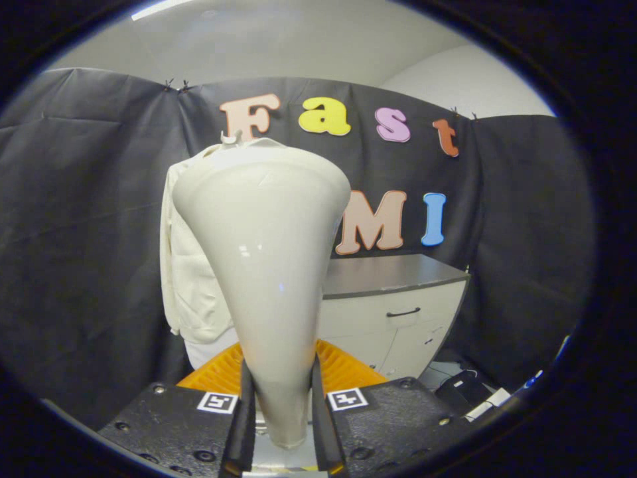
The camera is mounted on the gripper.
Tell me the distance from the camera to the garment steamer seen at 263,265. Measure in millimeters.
Approx. 89 millimeters.
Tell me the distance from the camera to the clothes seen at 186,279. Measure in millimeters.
Approx. 480 millimeters.
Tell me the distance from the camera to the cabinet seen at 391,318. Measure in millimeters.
Approx. 556 millimeters.
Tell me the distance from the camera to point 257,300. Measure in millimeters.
Approx. 89 millimeters.
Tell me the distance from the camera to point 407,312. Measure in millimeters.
Approx. 549 millimeters.
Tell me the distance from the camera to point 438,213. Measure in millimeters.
Approx. 1009 millimeters.
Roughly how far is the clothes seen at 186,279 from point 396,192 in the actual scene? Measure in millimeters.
Approx. 915 millimeters.
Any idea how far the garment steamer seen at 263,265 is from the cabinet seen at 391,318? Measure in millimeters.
Approx. 577 millimeters.
